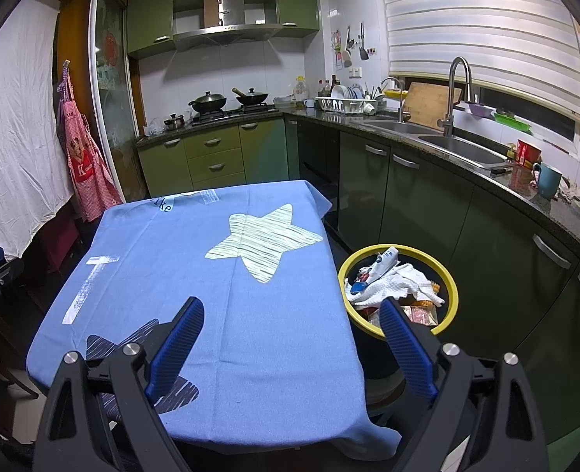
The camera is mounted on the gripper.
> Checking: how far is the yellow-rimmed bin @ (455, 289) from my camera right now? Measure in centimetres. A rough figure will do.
Approx. 35 centimetres.
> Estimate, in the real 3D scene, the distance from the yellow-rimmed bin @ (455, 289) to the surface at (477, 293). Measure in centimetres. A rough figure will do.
Approx. 41 centimetres.
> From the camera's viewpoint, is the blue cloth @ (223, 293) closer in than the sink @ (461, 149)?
Yes.
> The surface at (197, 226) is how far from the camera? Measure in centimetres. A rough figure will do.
Approx. 51 centimetres.
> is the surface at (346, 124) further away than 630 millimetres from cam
Yes.
